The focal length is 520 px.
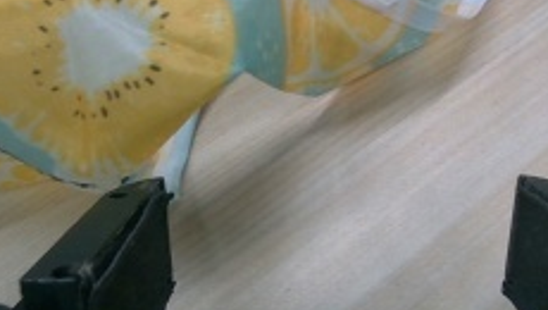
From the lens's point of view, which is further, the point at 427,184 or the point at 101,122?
the point at 427,184

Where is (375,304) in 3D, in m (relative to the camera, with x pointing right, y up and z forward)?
(0.025, -0.036, 0.124)

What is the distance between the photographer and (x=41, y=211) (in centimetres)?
14.6

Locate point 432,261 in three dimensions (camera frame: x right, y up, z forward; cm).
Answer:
(4.0, -2.7, 12.9)

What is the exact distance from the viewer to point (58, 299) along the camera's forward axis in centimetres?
6.7

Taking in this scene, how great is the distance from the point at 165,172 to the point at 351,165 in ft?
0.171

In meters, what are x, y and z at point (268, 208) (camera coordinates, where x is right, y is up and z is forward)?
(-0.001, -0.015, 0.140)

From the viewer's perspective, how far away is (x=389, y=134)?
0.149 m

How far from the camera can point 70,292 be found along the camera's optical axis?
0.066 m

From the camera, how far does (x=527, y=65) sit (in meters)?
0.157

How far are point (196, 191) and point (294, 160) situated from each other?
0.029 m

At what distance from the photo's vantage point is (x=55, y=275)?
6.9 cm

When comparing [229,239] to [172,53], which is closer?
[172,53]

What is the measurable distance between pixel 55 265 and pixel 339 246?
0.256 ft

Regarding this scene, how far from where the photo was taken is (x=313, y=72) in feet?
0.440

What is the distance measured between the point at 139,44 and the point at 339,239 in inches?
2.71

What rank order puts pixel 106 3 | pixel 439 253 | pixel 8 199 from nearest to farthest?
pixel 106 3 < pixel 439 253 < pixel 8 199

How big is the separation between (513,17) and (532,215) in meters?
0.113

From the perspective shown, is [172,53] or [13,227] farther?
[13,227]

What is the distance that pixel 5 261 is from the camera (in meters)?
0.139

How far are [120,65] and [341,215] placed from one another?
0.223ft

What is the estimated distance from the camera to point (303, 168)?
0.478 ft

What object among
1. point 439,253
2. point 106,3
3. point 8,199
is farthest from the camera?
point 8,199
